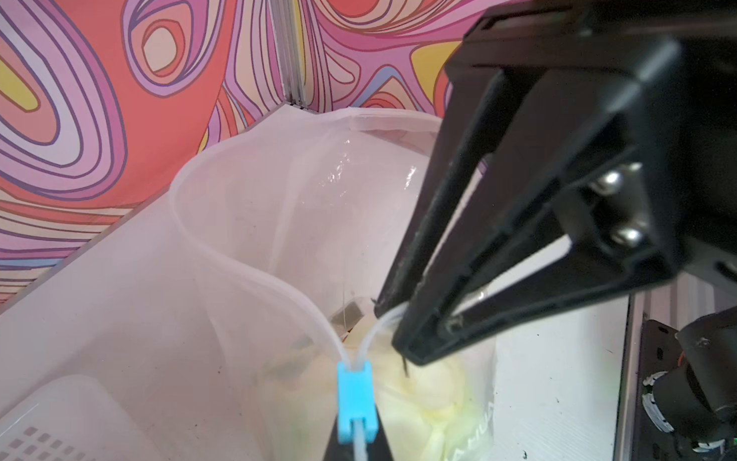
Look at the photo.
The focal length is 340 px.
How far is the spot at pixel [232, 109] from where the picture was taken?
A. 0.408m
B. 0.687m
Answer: B. 0.687m
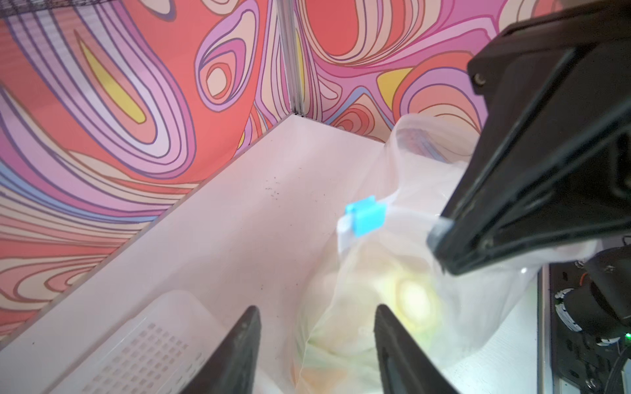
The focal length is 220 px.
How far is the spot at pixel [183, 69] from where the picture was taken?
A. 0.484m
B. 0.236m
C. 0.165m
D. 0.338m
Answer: A. 0.484m
